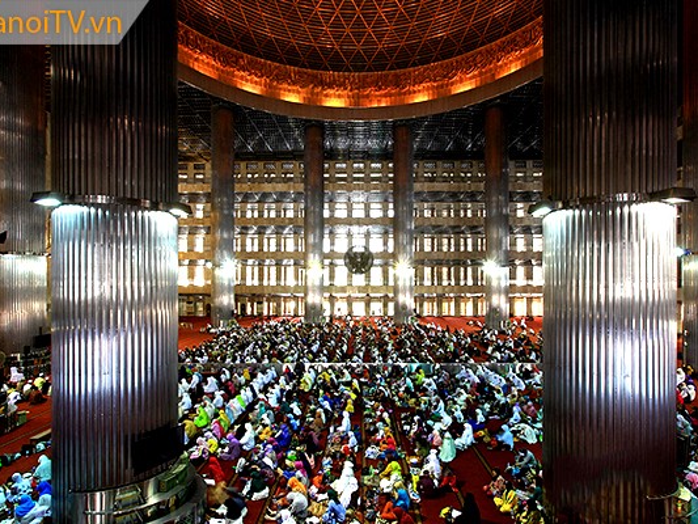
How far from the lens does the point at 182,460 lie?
6.16 metres

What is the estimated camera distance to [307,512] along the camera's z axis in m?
5.95

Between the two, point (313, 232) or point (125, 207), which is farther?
point (313, 232)

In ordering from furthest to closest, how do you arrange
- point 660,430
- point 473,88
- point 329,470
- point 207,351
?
point 473,88, point 207,351, point 329,470, point 660,430

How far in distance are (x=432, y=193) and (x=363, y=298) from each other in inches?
392

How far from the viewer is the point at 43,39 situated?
6.15 meters

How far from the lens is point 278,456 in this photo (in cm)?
778

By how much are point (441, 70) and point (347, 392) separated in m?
23.0

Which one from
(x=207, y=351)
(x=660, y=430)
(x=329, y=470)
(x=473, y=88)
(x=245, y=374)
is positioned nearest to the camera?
(x=660, y=430)

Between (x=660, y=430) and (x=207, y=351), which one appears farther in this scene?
(x=207, y=351)

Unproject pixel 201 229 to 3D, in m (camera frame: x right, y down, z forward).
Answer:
(-12.06, -2.62, 36.74)

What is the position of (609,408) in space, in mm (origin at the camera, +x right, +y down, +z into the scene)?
(3008, 1685, 5187)

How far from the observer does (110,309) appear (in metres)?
5.36

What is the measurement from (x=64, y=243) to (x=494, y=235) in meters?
24.1

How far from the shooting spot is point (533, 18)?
22.9 m

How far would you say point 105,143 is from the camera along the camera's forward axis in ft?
17.5

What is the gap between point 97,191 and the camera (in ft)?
17.4

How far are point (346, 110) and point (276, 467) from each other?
24.4 metres

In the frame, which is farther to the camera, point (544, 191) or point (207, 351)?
point (207, 351)

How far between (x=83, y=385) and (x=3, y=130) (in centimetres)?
1501

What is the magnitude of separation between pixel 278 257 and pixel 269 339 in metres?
17.3

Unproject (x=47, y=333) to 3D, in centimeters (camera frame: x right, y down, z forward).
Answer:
(-1227, 291, 1840)

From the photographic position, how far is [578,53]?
535cm
